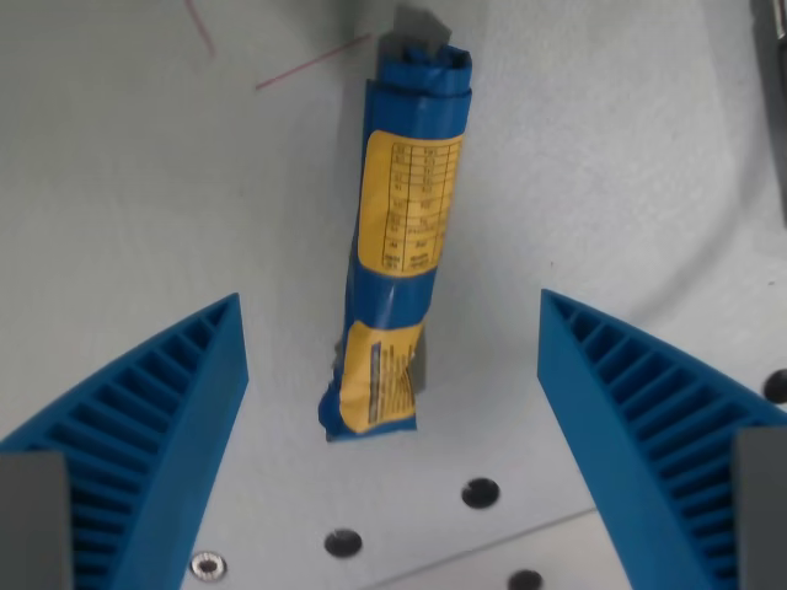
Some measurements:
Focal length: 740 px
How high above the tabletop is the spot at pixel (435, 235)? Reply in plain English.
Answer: It's 3.2 cm up.
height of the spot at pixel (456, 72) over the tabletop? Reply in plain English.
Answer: It's 3.0 cm up.
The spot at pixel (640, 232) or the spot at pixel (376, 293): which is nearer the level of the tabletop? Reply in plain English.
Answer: The spot at pixel (640, 232) is lower.
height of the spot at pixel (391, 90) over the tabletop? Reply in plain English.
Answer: Its height is 2.8 cm.
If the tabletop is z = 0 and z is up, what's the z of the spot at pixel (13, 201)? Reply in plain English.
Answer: Its height is 0.0 cm.
